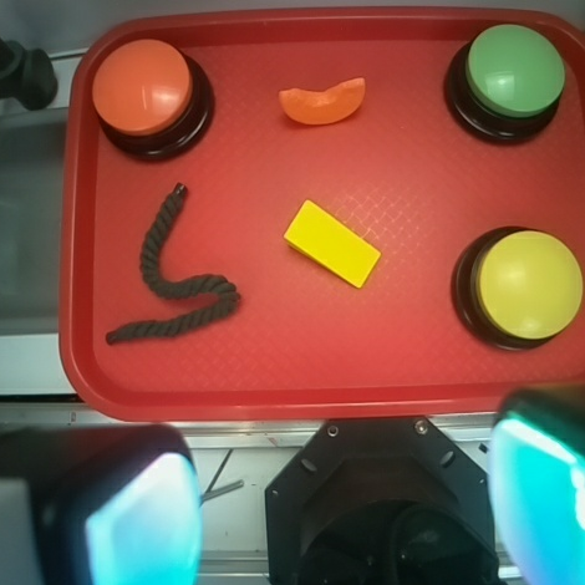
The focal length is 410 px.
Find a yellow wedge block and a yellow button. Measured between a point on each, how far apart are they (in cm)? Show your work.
Yellow wedge block: pixel (331, 243), depth ≈ 28.0 cm
Yellow button: pixel (525, 285), depth ≈ 25.7 cm
Difference in the image plane ≈ 12.7 cm
Depth difference = 28.0 - 25.7 = 2.3 cm
Total distance = √(difference in the image plane² + depth difference²) = √(12.7² + 2.3²) = 12.9 cm
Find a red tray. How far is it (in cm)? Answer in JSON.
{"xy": [342, 361], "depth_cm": 28.8}
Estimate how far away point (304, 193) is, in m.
0.296
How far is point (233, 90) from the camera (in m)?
0.302
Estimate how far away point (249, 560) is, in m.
0.277
